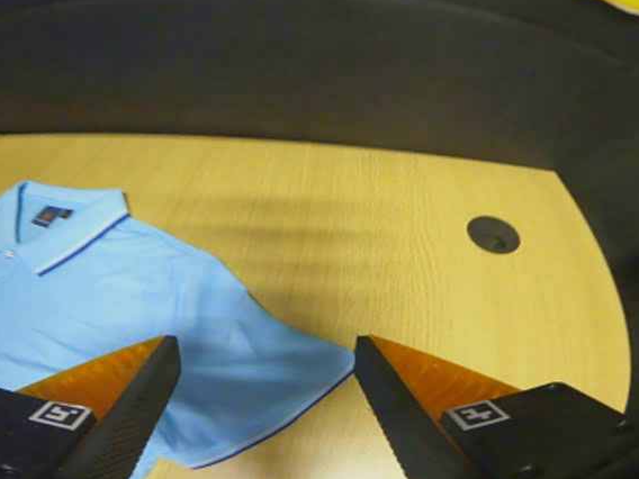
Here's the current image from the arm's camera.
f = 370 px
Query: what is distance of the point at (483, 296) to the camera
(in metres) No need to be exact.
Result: approx. 0.29 m
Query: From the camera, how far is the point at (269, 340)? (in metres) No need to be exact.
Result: approx. 0.25 m
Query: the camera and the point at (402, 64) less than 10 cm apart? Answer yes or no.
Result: no
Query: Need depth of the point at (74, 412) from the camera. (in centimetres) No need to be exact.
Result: approx. 7 cm
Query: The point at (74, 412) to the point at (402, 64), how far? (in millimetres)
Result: approx. 360 mm
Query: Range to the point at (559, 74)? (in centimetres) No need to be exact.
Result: approx. 28 cm
